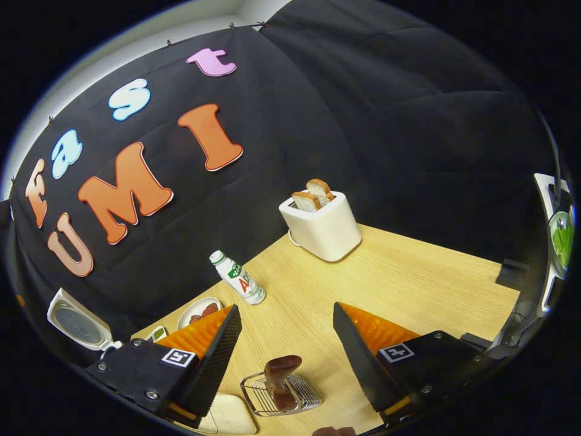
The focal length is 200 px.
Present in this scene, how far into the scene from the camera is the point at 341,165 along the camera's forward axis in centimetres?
88.4

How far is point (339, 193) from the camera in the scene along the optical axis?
0.420 m

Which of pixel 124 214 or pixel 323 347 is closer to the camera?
pixel 323 347

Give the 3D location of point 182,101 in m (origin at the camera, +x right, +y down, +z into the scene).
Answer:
(-0.415, -0.525, 0.542)

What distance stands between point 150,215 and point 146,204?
0.161 feet

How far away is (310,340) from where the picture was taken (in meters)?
0.285

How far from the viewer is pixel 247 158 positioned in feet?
2.326

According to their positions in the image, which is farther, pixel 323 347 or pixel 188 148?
pixel 188 148

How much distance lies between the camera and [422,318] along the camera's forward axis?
21.3cm

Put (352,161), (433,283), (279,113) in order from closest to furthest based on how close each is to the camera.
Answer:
(433,283)
(279,113)
(352,161)

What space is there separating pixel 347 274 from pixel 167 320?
688mm

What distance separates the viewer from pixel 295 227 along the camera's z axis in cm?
50.2

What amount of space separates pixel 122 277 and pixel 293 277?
717 millimetres

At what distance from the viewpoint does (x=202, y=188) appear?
0.656m

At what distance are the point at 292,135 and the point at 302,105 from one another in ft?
0.622

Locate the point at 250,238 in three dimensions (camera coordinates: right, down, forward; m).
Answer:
(-0.162, 0.096, 0.770)

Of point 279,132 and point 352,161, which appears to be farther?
point 352,161

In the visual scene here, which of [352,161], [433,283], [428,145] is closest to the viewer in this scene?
[433,283]

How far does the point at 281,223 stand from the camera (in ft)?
2.685

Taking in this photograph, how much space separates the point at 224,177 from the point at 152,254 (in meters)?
0.446

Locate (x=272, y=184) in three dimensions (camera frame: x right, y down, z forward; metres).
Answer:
(-0.073, -0.153, 0.769)

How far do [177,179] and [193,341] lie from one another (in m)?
0.678

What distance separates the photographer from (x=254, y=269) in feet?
2.005
